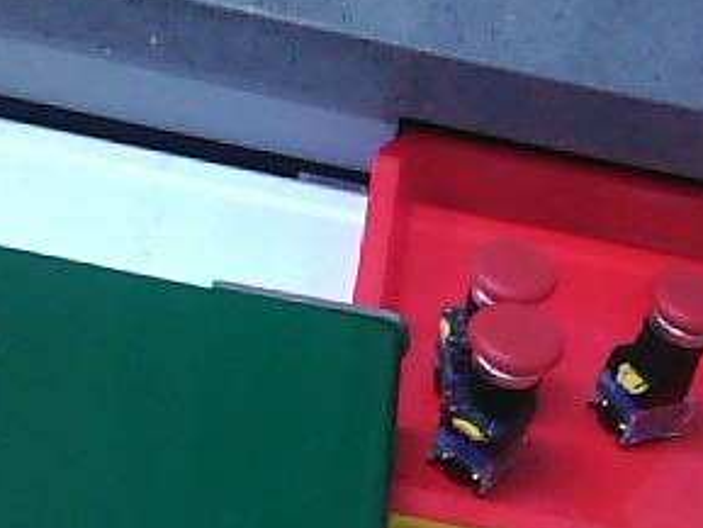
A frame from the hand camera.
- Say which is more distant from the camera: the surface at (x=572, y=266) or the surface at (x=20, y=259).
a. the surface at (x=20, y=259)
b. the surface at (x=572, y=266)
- b
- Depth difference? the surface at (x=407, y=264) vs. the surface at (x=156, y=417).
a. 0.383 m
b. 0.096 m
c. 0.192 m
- c
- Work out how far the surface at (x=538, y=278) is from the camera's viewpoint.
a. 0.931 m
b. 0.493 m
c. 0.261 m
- b
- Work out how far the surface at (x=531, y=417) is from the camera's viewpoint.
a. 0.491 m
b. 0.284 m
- a
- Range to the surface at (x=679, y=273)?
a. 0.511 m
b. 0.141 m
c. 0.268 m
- a
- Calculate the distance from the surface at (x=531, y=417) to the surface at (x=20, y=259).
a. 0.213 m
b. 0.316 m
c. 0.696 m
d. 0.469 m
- a
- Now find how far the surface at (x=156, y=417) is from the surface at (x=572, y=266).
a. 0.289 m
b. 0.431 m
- a
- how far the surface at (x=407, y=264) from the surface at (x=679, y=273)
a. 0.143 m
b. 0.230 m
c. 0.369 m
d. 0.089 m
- a
